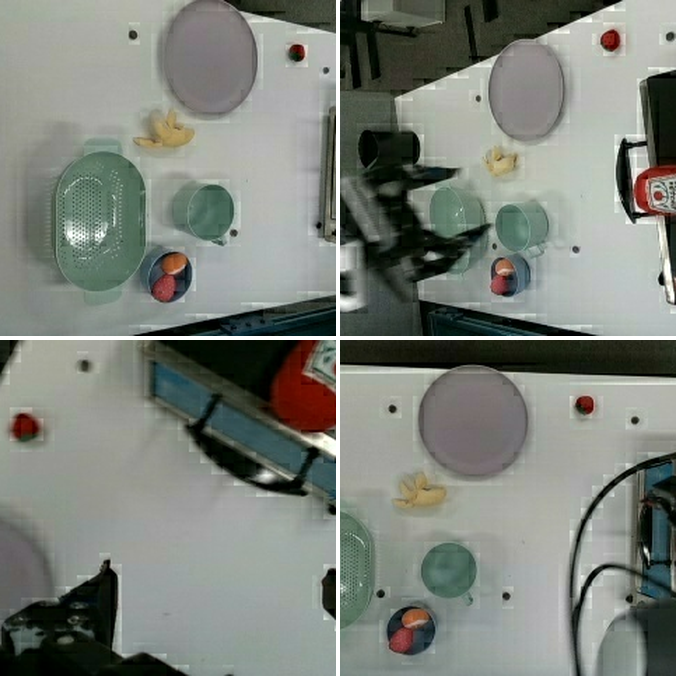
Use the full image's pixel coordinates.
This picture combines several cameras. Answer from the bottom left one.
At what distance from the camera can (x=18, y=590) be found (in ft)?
1.62

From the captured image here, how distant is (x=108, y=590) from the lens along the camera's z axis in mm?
134

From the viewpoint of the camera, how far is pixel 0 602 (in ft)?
1.61

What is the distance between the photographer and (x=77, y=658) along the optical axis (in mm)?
93

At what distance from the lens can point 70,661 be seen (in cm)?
9.2

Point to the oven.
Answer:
[263, 445]

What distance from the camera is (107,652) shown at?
0.316 ft

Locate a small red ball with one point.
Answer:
(24, 425)
